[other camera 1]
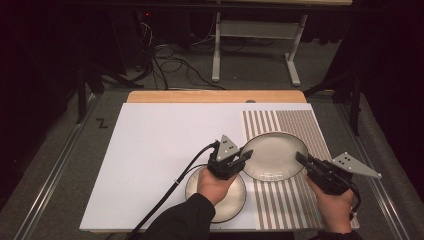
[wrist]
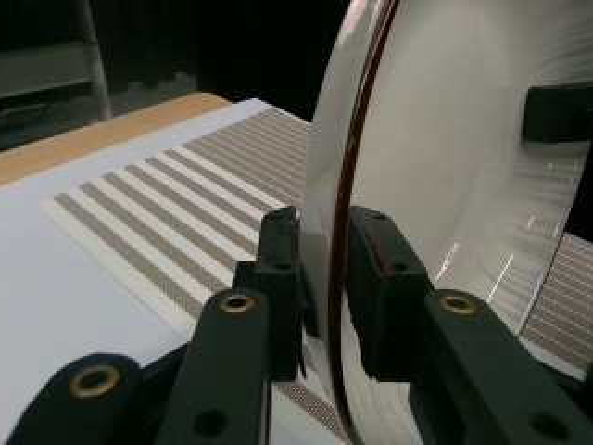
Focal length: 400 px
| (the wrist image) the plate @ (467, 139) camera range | 19 centimetres. |
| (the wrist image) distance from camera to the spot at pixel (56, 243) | 36 centimetres. |
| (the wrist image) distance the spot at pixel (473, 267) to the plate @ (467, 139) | 7 centimetres. |
